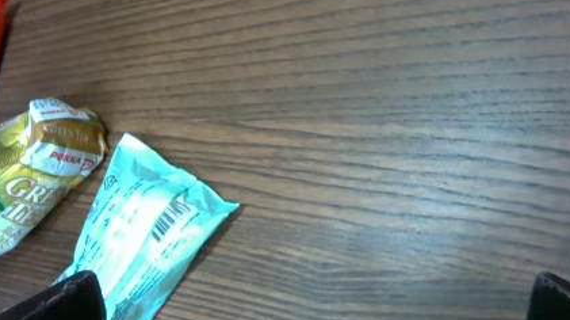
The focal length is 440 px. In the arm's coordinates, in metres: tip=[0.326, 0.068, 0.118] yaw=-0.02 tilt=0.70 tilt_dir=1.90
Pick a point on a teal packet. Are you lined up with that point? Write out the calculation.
Teal packet: pixel (156, 213)
Where the gripper would land if it went straight down: (386, 262)
Gap right in the picture ≈ -0.119 m
Gap up in the picture ≈ 0.024 m
Picture right, in the arm's axes = (cos(yaw), sin(yaw)) = (cos(-0.02), sin(-0.02)) = (1.000, -0.020)
Picture up, in the arm's axes = (-sin(yaw), cos(yaw)) = (0.020, 1.000)
Move = gap right × picture right + gap up × picture up = -0.119 × (1.000, -0.020) + 0.024 × (0.020, 1.000) = (-0.119, 0.026) m
Goal = tip + move = (0.326, 0.068) + (-0.119, 0.026) = (0.207, 0.094) m
Length of the move = √((-0.119)² + 0.026²) = 0.122 m
Lined up (within 0.02 m)? 0.122 ≥ 0.02, so no
